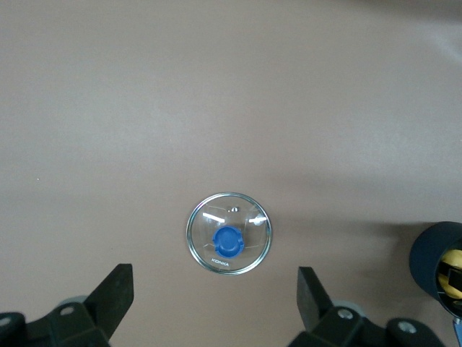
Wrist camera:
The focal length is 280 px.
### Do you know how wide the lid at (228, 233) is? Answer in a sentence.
I'd put it at 0.171 m.

